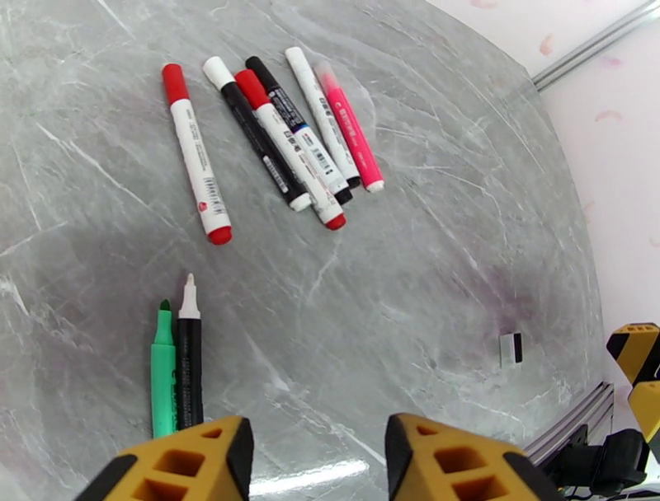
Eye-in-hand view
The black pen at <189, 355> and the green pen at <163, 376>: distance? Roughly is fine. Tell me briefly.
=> They're about 19 millimetres apart.
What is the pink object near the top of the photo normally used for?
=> Writing or highlighting
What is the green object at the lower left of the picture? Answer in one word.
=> Marker
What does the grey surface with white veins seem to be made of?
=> Marble or a marble-look material
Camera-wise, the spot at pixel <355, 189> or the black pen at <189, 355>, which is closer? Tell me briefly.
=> The black pen at <189, 355> is in front.
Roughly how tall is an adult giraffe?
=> An adult giraffe is roughly 5 metres tall.
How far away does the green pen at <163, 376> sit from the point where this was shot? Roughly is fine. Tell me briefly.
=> It's 165 millimetres away.
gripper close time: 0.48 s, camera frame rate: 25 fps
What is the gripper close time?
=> 0.48 s
